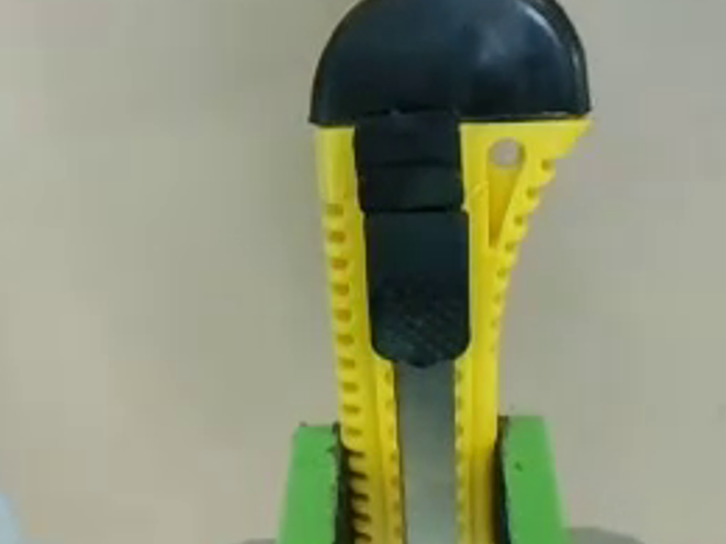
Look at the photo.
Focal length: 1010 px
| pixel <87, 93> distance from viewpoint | 0.30 meters |
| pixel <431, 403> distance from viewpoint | 0.13 meters |
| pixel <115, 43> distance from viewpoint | 0.30 meters |
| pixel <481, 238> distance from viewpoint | 0.12 meters |
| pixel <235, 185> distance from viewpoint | 0.32 meters |
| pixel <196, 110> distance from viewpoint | 0.31 meters |
